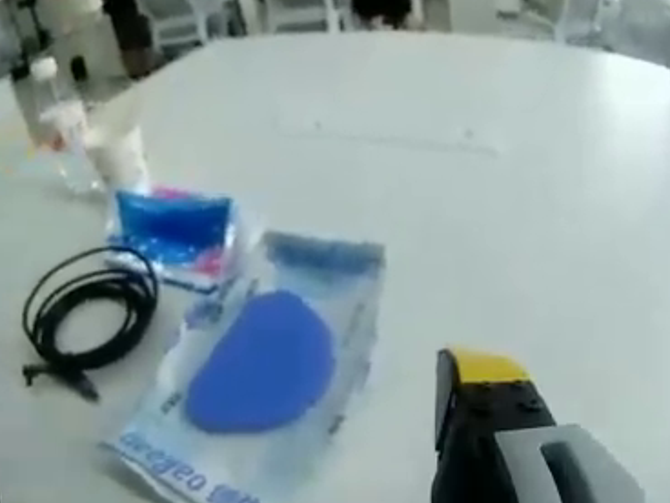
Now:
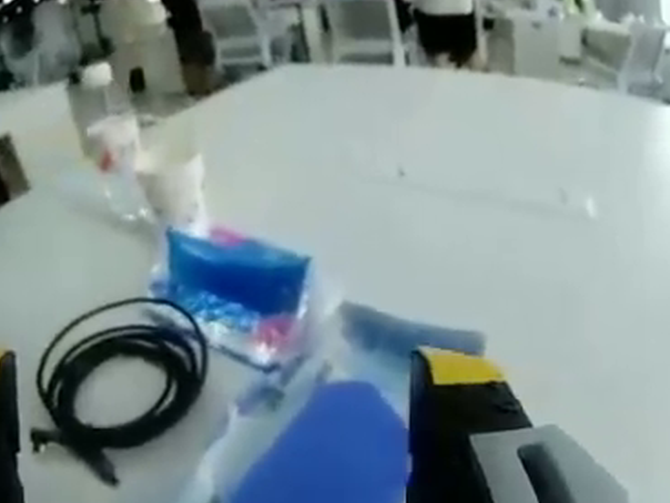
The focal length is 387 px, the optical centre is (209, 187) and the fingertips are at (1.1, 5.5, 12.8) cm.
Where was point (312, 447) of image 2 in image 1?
[250, 346]
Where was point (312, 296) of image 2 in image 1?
[238, 229]
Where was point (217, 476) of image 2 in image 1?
[176, 378]
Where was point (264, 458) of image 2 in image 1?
[212, 359]
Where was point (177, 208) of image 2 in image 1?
[123, 174]
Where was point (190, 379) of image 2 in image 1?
[145, 307]
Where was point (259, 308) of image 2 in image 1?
[194, 244]
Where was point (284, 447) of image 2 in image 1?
[228, 349]
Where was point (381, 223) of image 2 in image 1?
[301, 169]
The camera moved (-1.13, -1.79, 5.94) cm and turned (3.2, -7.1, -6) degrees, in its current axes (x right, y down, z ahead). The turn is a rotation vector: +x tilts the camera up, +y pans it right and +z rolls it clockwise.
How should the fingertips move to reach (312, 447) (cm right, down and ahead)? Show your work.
Match in image 1: (250, 346)
Lens distortion: too large to triangulate
Depth by eye ≈ 16.1 cm
Right of the camera ≈ 5.3 cm
Down from the camera ≈ 13.4 cm
Offset = (right, down, depth) - fingertips = (5.3, 13.4, 16.1) - (1.1, 5.5, 12.8) = (4.2, 7.9, 3.3) cm
Would the fingertips close on that exact spot? no
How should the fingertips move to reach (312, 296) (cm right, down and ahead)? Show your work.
Match in image 1: (238, 229)
Lens distortion: too large to triangulate
Depth by eye ≈ 27.2 cm
Right of the camera ≈ 7.6 cm
Down from the camera ≈ 8.1 cm
Offset = (right, down, depth) - fingertips = (7.6, 8.1, 27.2) - (1.1, 5.5, 12.8) = (6.5, 2.6, 14.4) cm
Would the fingertips close on that exact spot? no
